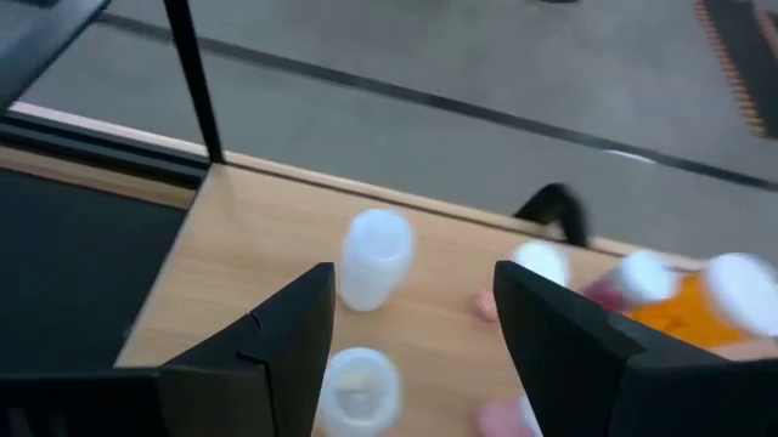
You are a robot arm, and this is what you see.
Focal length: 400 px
If the white bottle near column 379, row 237 started tipping sideways toward the white cap near column 738, row 273, which side of the white bottle near column 379, row 237, left or right as the camera sees it, would need a brace? -> right
To stack the white cap near column 738, row 273 on top of the white bottle near column 379, row 237, which way across the picture must the white cap near column 738, row 273 be moved, left or right? -> left
